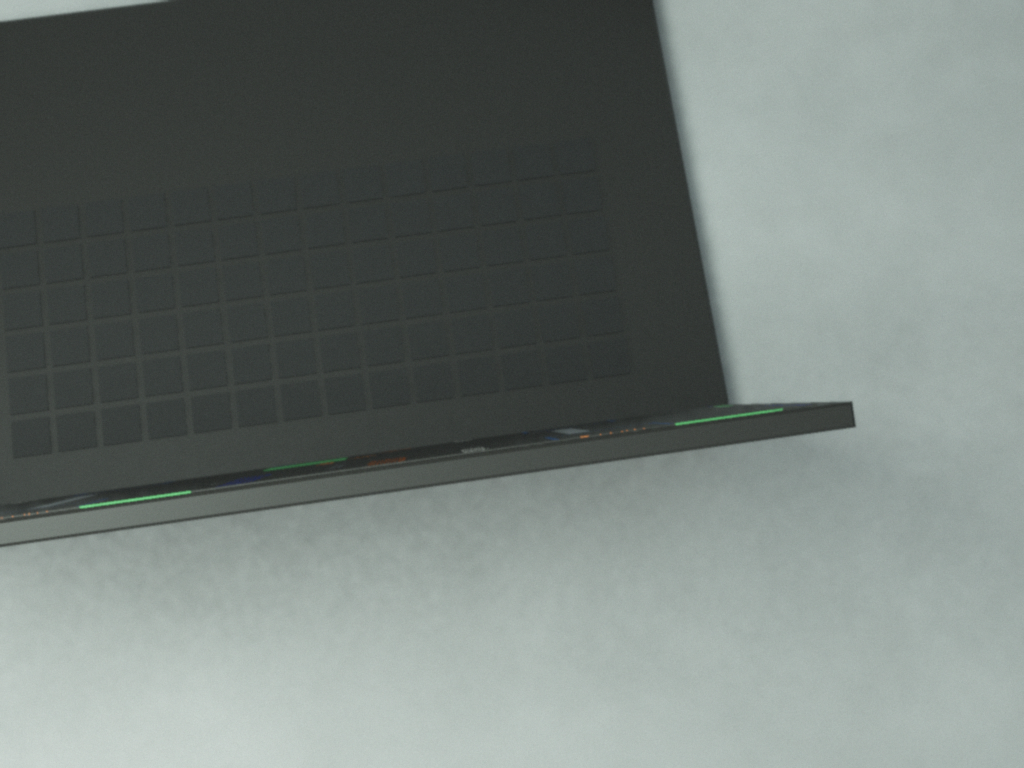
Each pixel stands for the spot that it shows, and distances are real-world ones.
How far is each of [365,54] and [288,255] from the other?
0.102 metres

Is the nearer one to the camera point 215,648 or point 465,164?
point 215,648

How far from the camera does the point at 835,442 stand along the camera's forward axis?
0.726 m

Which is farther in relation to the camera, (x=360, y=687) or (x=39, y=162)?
(x=39, y=162)

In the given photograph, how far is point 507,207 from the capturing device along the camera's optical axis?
0.741 metres

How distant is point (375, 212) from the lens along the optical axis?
0.740 meters

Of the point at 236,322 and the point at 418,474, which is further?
the point at 236,322

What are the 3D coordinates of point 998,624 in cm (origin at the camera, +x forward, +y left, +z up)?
(70.4, -20.3, -10.1)

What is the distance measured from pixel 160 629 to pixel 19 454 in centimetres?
9.5

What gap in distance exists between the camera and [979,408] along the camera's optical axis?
0.731m

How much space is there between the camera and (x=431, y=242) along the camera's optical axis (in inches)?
28.99

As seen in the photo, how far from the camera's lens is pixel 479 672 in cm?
69.7

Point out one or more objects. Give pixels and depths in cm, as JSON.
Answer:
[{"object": "laptop", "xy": [343, 257], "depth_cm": 73.4}]

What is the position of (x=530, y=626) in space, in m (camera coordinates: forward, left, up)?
(0.702, -0.008, -0.101)

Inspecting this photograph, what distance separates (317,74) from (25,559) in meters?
0.249

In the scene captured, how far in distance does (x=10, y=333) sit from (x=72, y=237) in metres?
0.050

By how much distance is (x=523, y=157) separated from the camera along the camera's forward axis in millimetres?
748

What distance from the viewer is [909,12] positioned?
30.90 inches
